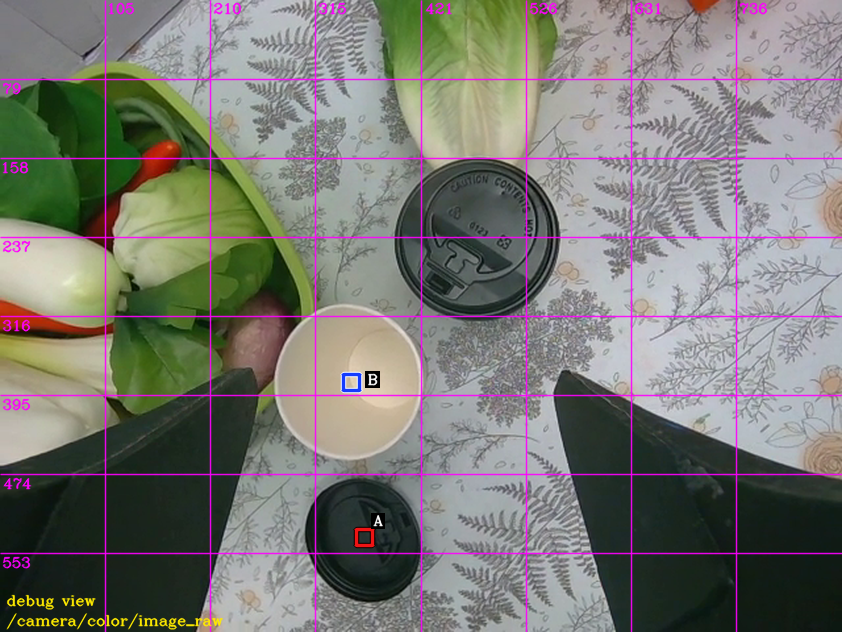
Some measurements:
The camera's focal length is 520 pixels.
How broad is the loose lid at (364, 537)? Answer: about 8.8cm
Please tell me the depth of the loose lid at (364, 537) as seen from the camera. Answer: about 39.5cm
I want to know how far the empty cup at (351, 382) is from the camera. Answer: about 40.1cm
